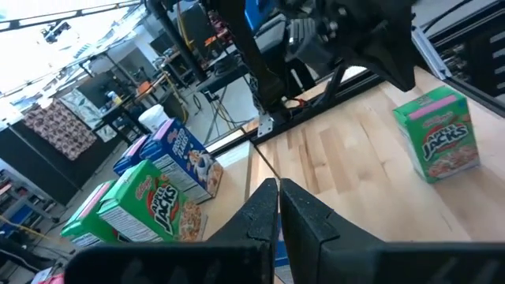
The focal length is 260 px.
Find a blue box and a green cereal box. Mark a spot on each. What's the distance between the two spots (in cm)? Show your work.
Blue box: at (174, 150), depth ≈ 36.5 cm
Green cereal box: at (434, 121), depth ≈ 31.9 cm
Difference across the image ≈ 34.3 cm
Depth difference = 36.5 - 31.9 = 4.6 cm
Straight-line distance = sqrt(difference across the image^2 + depth difference^2) = sqrt(34.3^2 + 4.6^2) = 34.6 cm
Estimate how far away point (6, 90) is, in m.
4.26
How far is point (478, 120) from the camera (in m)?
0.41
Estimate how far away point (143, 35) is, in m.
5.02
